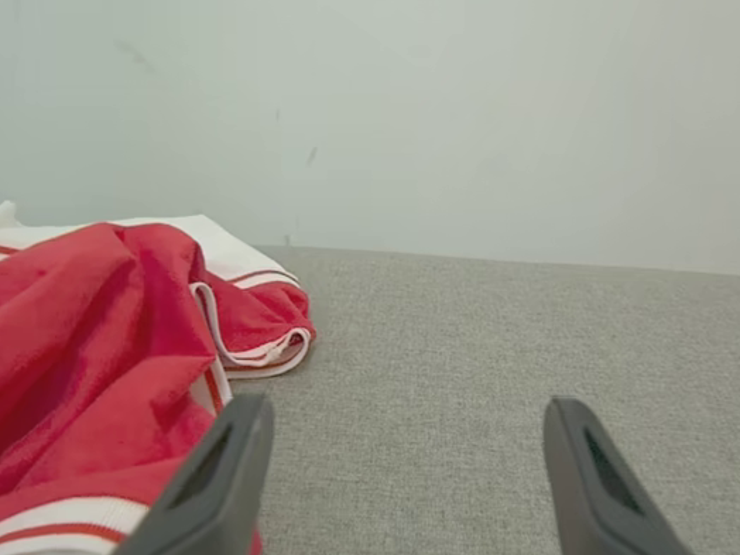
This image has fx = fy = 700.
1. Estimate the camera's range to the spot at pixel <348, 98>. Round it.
It's about 67 cm away.
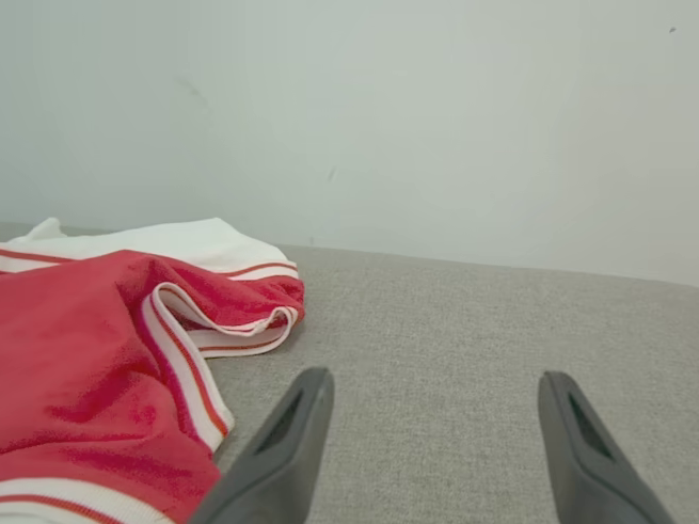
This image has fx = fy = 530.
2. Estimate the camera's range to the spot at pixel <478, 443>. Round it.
It's about 24 cm away.
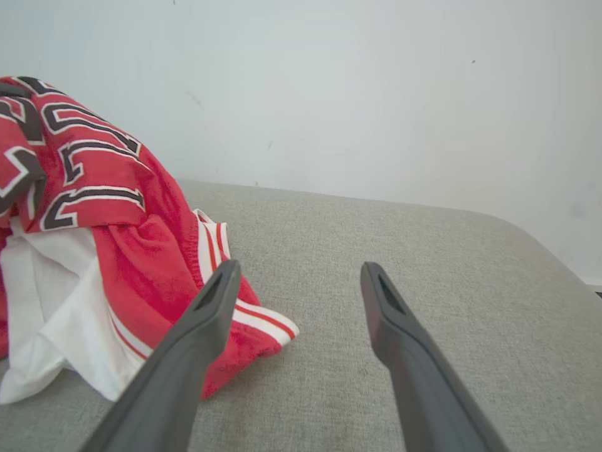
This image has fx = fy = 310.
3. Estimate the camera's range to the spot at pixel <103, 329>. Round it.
It's about 17 cm away.
